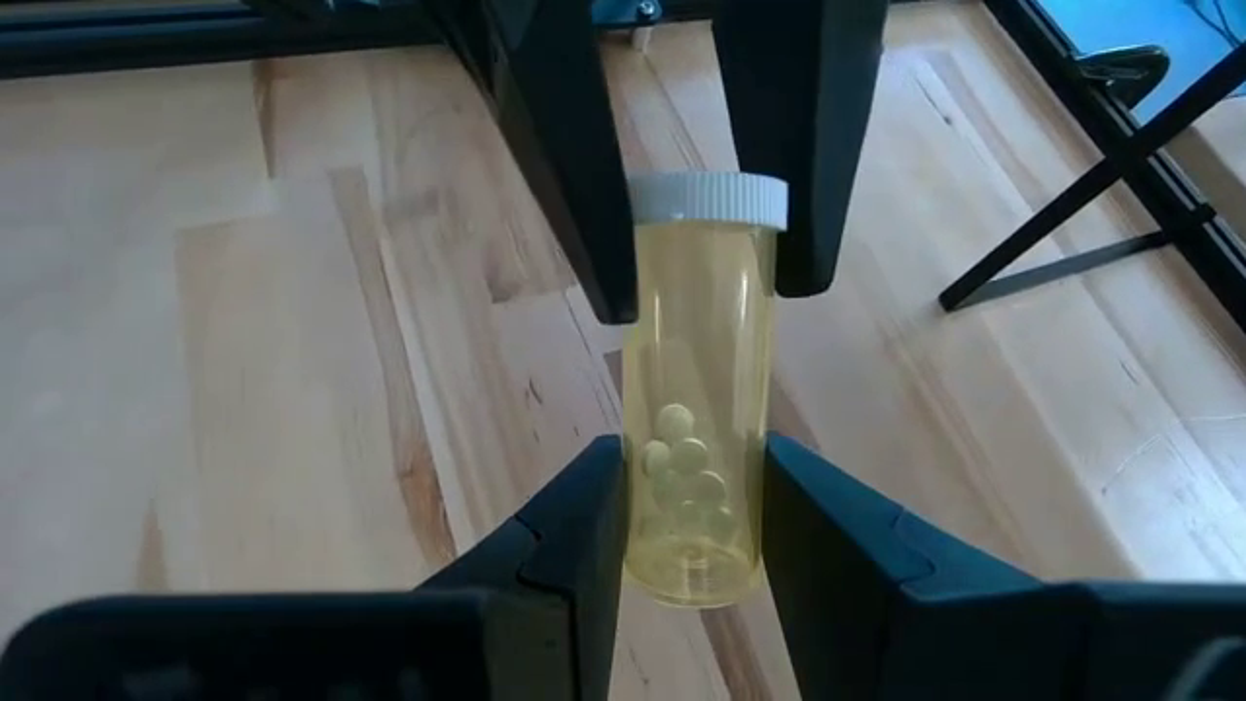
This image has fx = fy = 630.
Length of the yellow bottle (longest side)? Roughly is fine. 0.06 metres
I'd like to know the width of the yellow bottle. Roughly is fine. 0.02 metres
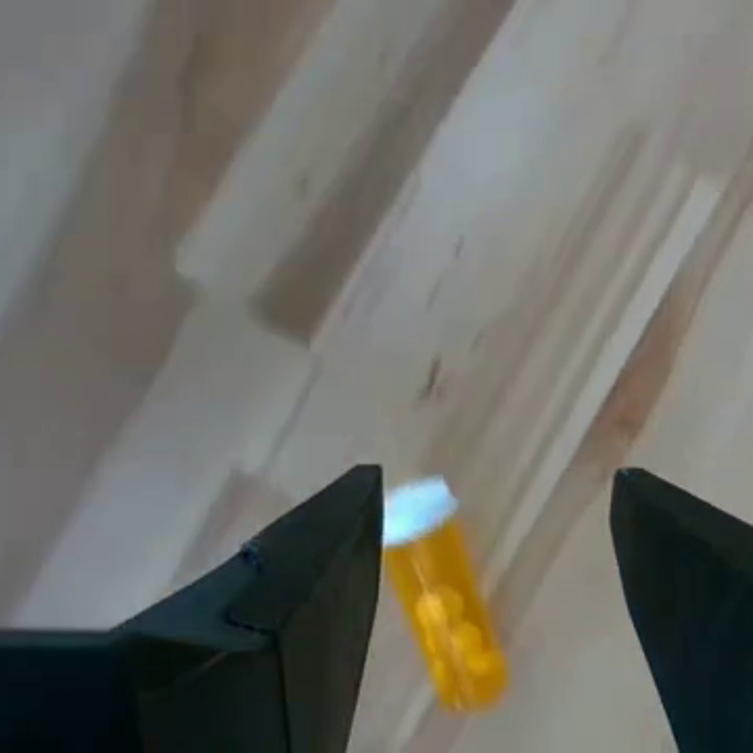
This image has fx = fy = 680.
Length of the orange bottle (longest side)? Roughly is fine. 0.07 metres
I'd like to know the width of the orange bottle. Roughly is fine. 0.02 metres
